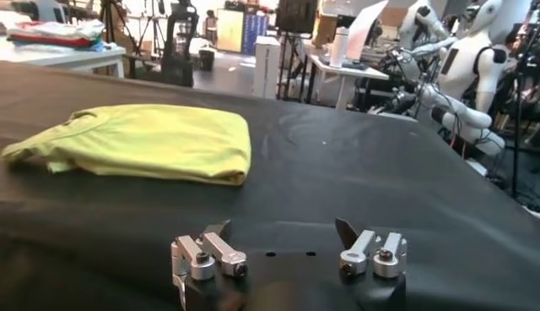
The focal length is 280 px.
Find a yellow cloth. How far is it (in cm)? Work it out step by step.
Location: (165, 142)
Endpoints: (39, 133), (250, 148)
Size in pixels = √((250 − 39)² + (148 − 133)²) = 212 px
True size ≈ 27.8 cm
Depth = focal length × true size ÷ size in pixels = 280 × 27.8 ÷ 212 = 36.7 cm
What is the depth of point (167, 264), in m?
0.246
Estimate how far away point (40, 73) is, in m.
0.728
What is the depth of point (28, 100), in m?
0.550
